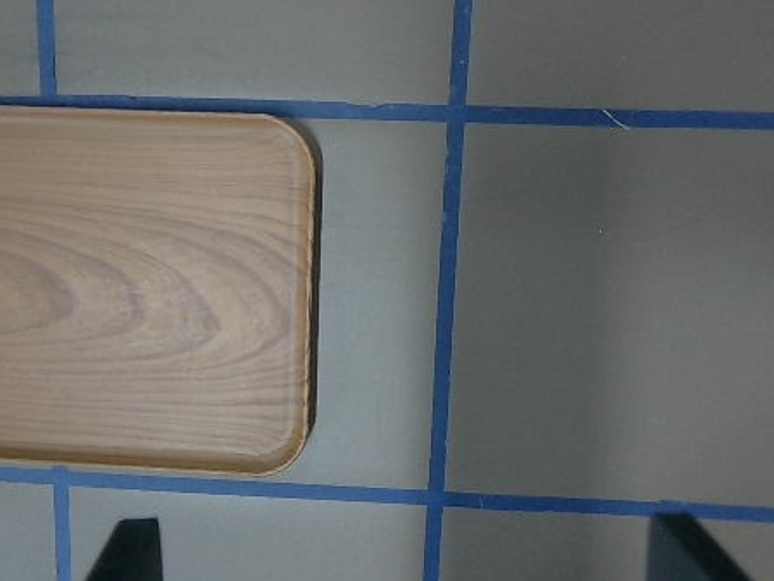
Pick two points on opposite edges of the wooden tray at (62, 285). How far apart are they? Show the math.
Physical size ≈ 22.3 cm
Opposite edges: (54, 460), (65, 108)
Size in the image = √((65 - 54)² + (460 - 108)²) = 352 px
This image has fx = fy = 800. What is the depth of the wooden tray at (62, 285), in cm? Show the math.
Distance from the camera = focal length · physical size / size in the image = 800 · 22.3 / 352 = 50.7 cm
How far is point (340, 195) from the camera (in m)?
0.473
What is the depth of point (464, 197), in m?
0.469
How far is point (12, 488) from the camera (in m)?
0.518
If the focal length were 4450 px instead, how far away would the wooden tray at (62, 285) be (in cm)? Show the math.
Distance from the camera = focal length · physical size / size in the image = 4450 · 22.3 / 352 = 281.9 cm
